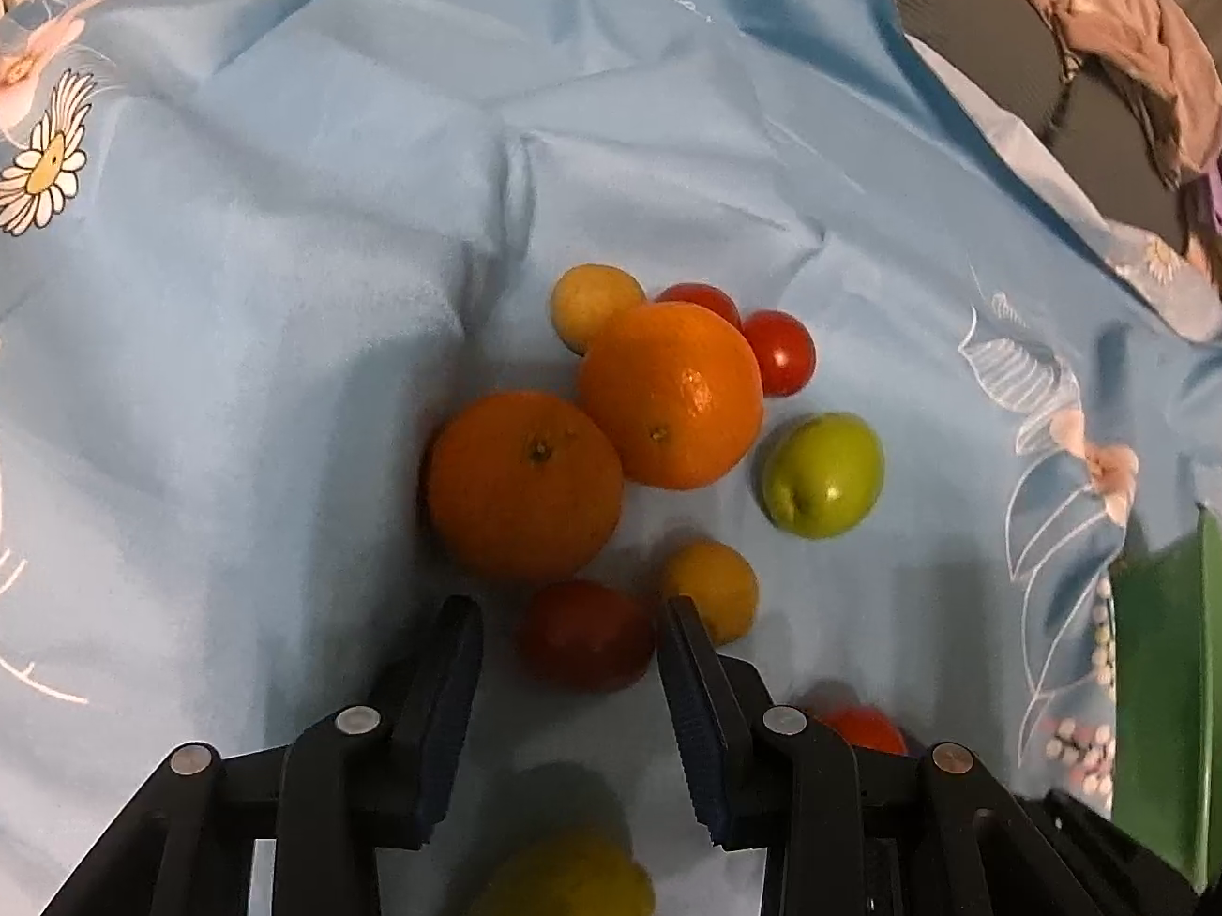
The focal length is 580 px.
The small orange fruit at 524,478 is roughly four centimetres across.
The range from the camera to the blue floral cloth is twelve centimetres.
